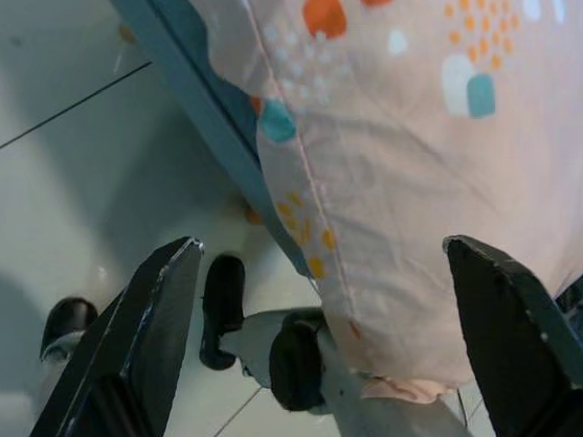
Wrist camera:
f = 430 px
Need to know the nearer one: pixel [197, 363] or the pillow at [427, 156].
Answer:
the pillow at [427, 156]
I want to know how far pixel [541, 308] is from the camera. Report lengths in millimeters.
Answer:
77 millimeters
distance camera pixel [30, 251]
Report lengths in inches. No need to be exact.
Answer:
24 inches
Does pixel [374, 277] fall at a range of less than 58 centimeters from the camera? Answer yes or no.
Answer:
yes
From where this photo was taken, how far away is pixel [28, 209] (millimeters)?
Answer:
599 millimeters
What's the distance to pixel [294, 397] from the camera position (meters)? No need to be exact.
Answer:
0.38 meters
